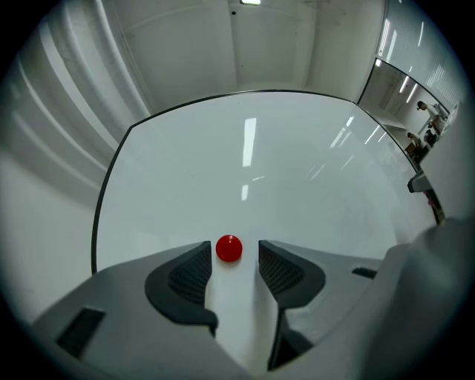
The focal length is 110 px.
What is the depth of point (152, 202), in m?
0.16
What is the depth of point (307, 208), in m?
0.14
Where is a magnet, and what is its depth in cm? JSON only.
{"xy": [228, 249], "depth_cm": 11.7}
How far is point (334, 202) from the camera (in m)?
0.14
